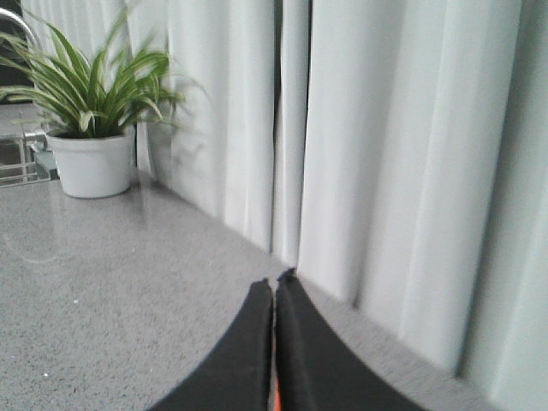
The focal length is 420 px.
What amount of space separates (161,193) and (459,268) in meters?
0.720

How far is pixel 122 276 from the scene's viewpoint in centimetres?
63.3

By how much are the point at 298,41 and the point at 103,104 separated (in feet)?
1.661

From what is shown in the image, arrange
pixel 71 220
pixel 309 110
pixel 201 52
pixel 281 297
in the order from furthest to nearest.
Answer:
1. pixel 71 220
2. pixel 201 52
3. pixel 309 110
4. pixel 281 297

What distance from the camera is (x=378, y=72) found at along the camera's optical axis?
0.501m

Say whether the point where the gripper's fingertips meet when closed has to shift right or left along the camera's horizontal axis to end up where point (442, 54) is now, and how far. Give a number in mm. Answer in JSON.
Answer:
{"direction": "right", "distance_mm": 164}

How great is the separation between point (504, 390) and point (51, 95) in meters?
0.927

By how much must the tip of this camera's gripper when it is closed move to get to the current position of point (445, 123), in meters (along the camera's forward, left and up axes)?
(0.315, -0.172, 0.106)

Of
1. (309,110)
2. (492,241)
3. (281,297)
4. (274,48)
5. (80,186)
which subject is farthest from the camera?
(80,186)

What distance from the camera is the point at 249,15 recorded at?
0.619m

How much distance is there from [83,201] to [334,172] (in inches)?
23.92

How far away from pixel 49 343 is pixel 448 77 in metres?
0.523

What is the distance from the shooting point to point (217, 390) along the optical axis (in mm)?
66

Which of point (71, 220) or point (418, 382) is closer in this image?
point (418, 382)

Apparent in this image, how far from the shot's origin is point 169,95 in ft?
2.837

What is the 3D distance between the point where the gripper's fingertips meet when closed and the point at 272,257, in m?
0.607

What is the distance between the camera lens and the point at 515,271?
42.1 centimetres

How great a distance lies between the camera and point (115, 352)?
47.7 cm

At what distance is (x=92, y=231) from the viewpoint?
2.551 feet

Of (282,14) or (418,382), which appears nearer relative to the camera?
(418,382)

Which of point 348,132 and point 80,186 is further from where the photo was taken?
point 80,186

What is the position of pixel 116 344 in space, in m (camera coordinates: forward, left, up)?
(0.490, 0.186, -0.171)

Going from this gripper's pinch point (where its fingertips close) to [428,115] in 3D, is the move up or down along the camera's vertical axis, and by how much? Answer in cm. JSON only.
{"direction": "up", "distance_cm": 12.1}

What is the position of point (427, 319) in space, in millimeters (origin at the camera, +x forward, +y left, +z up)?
(494, -176, -144)

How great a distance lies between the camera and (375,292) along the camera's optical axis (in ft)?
1.918

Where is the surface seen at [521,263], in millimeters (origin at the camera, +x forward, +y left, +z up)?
(411, -238, -65)

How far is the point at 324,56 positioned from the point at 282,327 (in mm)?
492
